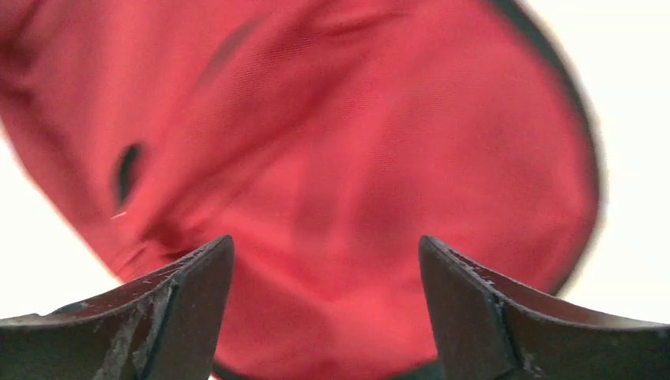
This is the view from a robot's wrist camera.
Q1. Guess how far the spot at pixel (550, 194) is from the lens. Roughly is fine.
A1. Roughly 22 cm

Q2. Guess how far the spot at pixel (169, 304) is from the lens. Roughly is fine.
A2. Roughly 9 cm

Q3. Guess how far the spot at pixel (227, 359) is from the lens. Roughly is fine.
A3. Roughly 23 cm

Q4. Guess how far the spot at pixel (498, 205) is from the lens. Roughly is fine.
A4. Roughly 22 cm

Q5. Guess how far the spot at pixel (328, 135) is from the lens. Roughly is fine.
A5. Roughly 23 cm

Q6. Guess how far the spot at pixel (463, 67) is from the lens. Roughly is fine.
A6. Roughly 20 cm

